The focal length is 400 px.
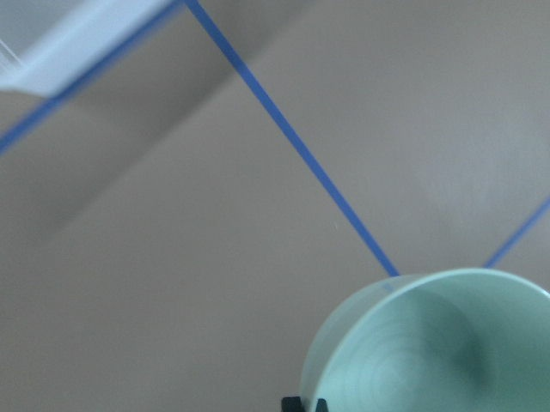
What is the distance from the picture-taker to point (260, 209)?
0.387 metres

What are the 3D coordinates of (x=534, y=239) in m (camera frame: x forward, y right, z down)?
(0.486, 0.317, 0.039)

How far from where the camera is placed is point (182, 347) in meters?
0.378

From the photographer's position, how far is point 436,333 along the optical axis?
216 mm

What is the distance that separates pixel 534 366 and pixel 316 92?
28.9cm

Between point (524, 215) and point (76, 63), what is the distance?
19.68 inches

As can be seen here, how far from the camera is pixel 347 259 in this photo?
16.46 inches

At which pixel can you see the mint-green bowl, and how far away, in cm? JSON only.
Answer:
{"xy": [430, 344], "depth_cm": 21.6}

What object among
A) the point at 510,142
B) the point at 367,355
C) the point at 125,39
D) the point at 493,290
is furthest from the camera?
the point at 510,142

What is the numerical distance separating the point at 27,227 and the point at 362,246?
31.2cm

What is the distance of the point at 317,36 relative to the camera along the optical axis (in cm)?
38.6

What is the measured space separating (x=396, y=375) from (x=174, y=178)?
0.245 m

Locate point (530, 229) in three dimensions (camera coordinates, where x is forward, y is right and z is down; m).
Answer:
(0.482, 0.309, 0.026)

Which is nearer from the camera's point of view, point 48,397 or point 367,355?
point 367,355

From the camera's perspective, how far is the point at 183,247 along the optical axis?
0.370 m

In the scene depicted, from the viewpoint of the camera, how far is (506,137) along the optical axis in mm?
460

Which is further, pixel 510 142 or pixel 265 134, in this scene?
pixel 510 142

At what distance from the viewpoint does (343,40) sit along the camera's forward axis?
15.50 inches
